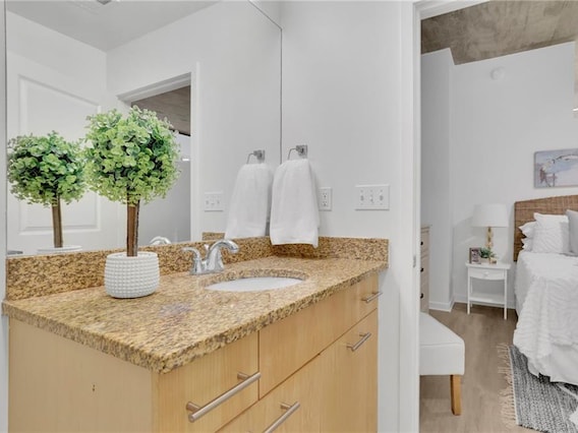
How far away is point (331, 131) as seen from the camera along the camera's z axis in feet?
5.44

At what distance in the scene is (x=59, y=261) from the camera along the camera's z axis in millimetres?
944

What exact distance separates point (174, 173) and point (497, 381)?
7.67 ft

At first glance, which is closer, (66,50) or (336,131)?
(66,50)

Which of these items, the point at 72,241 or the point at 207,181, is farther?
the point at 207,181

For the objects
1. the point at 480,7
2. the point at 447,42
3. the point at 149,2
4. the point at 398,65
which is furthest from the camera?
the point at 447,42

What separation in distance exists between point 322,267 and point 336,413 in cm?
51

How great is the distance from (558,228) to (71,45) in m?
4.03

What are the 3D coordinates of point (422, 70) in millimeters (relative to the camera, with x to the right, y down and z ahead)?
(1490, -1623, 3798)

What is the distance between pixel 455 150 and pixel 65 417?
14.0ft

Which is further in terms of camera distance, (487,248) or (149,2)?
(487,248)

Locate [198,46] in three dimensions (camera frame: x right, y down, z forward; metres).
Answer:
(-0.37, -0.70, 1.44)

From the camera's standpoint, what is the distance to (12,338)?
838 mm

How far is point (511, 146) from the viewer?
376 cm

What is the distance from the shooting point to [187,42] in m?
1.39

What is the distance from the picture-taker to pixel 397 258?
1.49 metres

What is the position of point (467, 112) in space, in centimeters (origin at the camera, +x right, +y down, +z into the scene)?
(209, -122, 397)

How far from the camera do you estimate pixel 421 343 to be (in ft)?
5.69

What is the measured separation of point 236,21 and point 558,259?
3.12 m

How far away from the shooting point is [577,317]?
2012mm

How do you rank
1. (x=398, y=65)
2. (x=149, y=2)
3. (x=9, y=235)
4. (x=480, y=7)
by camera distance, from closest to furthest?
(x=9, y=235)
(x=149, y=2)
(x=398, y=65)
(x=480, y=7)

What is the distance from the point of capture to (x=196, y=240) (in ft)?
4.62

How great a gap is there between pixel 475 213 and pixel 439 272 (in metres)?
0.75
